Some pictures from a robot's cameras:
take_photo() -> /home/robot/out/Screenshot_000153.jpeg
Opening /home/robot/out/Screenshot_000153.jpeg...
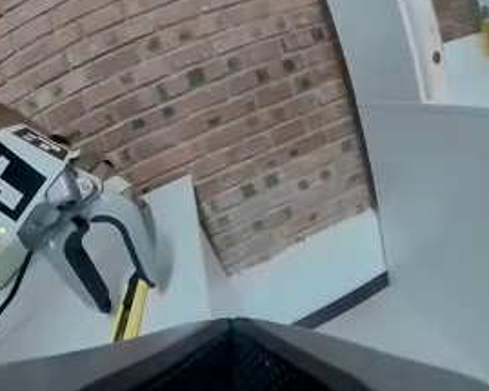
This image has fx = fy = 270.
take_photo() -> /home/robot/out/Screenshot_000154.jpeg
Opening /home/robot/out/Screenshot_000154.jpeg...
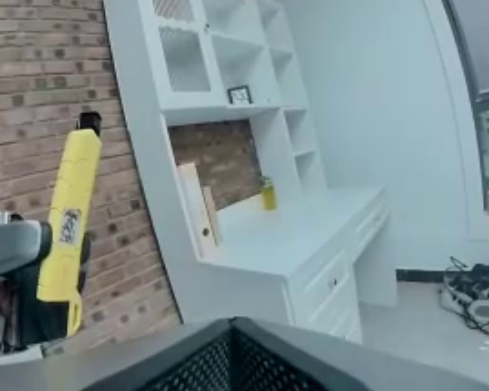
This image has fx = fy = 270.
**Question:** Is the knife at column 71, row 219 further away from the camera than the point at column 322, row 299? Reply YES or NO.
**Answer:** NO

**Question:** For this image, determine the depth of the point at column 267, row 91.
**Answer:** From where the picture was taken, the point at column 267, row 91 is about 53.2 in away.

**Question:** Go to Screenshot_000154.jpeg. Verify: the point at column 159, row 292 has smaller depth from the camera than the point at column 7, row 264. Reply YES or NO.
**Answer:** NO

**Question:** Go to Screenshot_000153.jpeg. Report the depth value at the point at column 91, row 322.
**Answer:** The range from the camera to the point at column 91, row 322 is 11.5 in.

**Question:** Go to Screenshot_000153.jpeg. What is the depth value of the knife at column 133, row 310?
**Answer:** The knife at column 133, row 310 lies at roughly 10.4 in from the camera.

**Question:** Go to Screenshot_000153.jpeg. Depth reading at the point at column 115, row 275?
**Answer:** The point at column 115, row 275 appears at a camera distance of 14.8 in.

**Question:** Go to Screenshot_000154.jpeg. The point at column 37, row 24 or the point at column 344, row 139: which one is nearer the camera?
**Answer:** The nearer to the camera, of the point at column 37, row 24 and the point at column 344, row 139, is the point at column 37, row 24.

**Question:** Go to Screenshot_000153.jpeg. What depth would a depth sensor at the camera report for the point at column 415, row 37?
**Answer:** The point at column 415, row 37 appears at a camera distance of 18.0 in.

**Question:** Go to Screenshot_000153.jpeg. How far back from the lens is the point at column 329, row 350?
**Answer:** From the lens, the point at column 329, row 350 is about 3.1 in away.

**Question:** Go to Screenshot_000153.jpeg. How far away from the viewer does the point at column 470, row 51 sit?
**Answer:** The depth of the point at column 470, row 51 is 29.1 in.

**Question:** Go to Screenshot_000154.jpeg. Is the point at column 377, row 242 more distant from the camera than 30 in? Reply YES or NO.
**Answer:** YES

